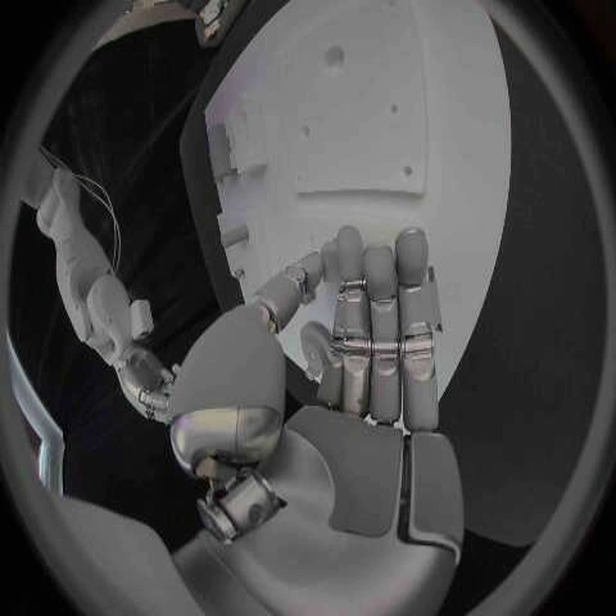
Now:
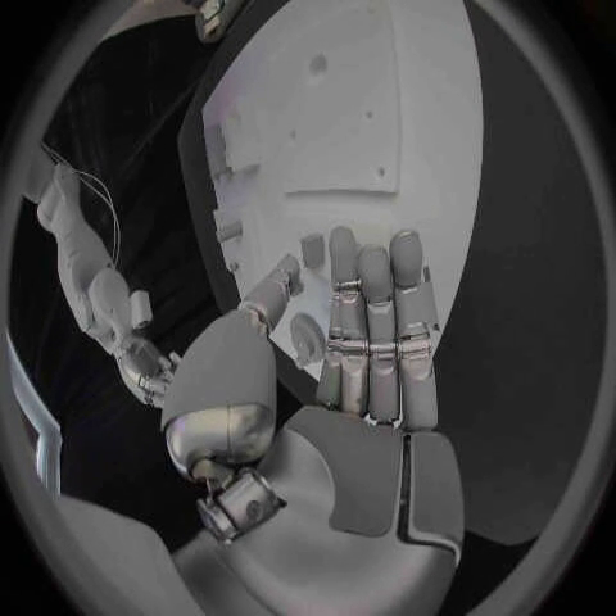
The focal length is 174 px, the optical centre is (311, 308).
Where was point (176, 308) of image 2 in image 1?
[178, 315]
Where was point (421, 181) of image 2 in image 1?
[448, 182]
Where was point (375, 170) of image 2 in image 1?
[400, 169]
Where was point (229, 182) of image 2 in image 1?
[234, 185]
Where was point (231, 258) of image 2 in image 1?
[236, 264]
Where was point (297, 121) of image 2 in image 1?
[311, 116]
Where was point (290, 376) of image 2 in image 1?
[300, 388]
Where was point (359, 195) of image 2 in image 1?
[382, 196]
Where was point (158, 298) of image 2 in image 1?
[159, 307]
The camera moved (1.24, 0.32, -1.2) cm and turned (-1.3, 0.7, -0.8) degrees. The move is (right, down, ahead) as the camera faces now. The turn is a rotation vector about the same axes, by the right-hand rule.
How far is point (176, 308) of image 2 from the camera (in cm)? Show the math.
Same point in image 1: (178, 315)
Lens distortion: too large to triangulate
Estimated depth ≈ 115.4 cm
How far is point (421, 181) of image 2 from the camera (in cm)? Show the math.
Same point in image 1: (448, 182)
Lens distortion: too large to triangulate
Estimated depth ≈ 8.4 cm
